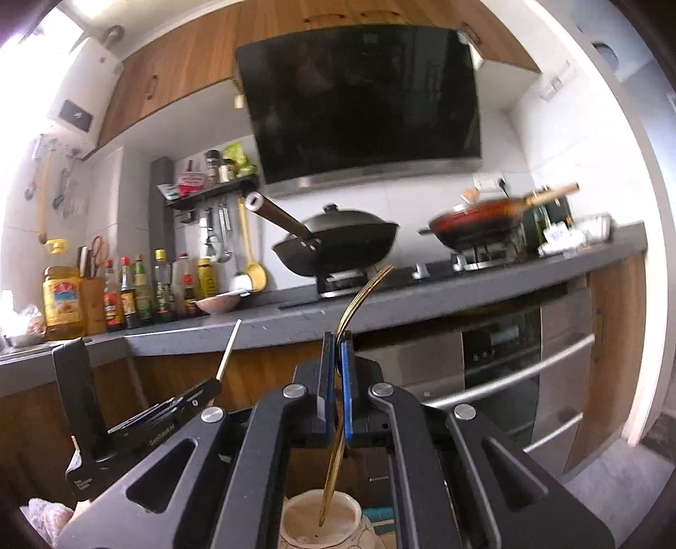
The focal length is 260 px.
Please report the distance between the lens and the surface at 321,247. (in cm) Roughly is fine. 59 centimetres
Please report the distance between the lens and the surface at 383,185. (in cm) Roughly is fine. 99 centimetres
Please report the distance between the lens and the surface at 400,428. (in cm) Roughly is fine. 6 centimetres
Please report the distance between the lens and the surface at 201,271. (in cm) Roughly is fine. 94 centimetres
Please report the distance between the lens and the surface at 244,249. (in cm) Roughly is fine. 98 centimetres
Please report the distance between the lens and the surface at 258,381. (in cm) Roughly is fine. 42 centimetres
